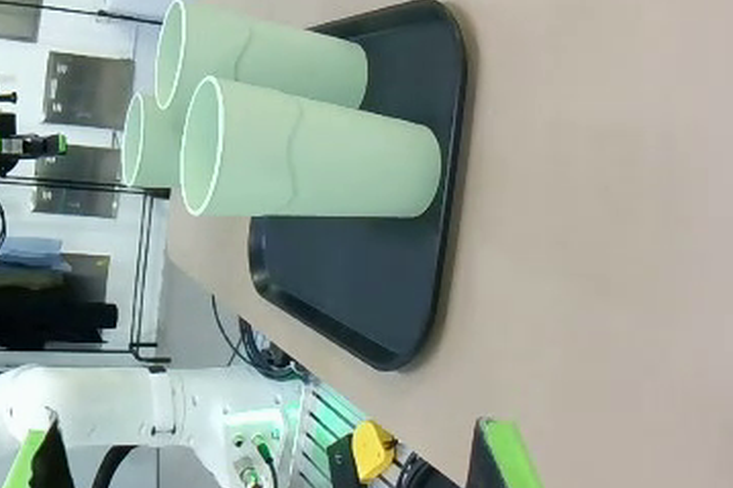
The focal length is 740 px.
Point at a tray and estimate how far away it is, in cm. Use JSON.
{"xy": [358, 278], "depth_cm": 57.4}
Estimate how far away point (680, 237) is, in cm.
30.3
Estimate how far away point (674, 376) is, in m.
0.298
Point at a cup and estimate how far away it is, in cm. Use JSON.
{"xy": [266, 154], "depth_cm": 42.9}
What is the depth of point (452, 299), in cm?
47.0
